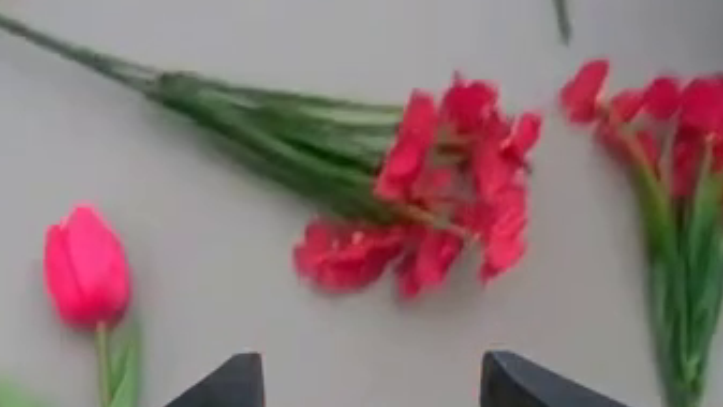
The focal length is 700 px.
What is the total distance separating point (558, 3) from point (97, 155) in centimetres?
29.3

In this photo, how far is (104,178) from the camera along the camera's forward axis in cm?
30.3

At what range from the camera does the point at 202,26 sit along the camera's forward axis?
1.163 ft

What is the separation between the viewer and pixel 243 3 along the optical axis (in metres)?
0.369

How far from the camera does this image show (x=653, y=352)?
1.176 ft

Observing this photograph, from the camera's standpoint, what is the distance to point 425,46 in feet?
1.308

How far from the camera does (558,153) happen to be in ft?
1.300

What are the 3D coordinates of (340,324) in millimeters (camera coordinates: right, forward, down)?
(-10, 310, 55)

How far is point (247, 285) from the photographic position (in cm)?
30.3

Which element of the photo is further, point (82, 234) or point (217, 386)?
point (82, 234)

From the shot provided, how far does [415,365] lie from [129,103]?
17.9 centimetres

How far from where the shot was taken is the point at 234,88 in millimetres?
319

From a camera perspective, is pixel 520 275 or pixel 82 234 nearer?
pixel 82 234

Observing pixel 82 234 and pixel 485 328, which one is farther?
pixel 485 328

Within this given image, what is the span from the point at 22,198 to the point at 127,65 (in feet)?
0.246

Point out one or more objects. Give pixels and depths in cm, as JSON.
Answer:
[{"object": "red tulip", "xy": [89, 268], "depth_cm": 25.5}]

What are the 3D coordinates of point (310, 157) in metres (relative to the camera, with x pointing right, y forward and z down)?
(-0.024, 0.315, -0.020)

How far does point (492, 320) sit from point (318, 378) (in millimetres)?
94
